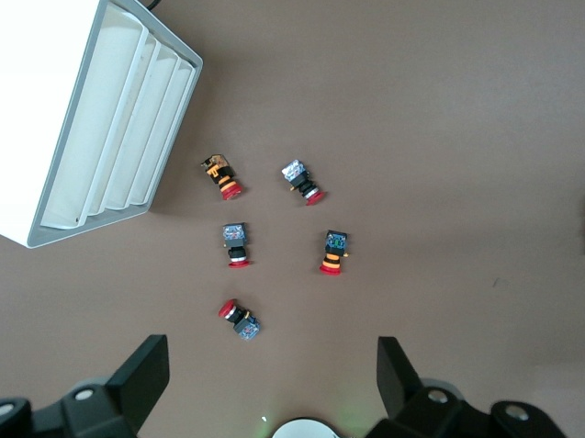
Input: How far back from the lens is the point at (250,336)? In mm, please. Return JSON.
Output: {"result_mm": 667}
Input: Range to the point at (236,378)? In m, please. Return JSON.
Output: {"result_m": 0.705}
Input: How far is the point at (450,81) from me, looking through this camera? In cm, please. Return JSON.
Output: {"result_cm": 59.0}
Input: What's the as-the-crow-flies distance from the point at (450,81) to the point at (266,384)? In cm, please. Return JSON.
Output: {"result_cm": 65.2}
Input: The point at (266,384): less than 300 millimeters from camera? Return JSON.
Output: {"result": false}
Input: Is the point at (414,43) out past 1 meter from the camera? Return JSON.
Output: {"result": false}
